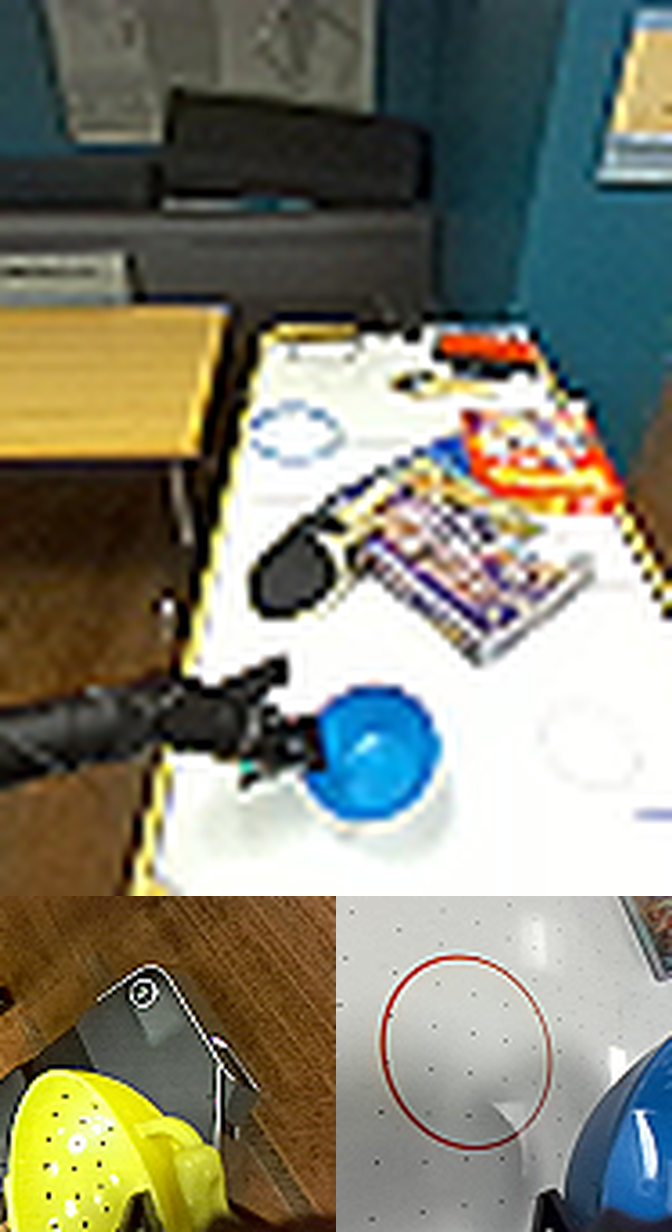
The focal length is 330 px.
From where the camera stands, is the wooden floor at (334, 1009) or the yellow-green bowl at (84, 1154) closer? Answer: yellow-green bowl
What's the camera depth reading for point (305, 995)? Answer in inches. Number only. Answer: 30.8
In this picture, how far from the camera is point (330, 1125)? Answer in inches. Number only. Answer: 30.6
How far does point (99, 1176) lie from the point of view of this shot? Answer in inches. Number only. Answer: 6.6
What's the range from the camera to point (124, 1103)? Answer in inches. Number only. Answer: 5.8
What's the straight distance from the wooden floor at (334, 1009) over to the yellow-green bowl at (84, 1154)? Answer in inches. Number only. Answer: 29.1
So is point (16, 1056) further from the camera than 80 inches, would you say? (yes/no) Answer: No.
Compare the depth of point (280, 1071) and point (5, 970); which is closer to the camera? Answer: point (280, 1071)
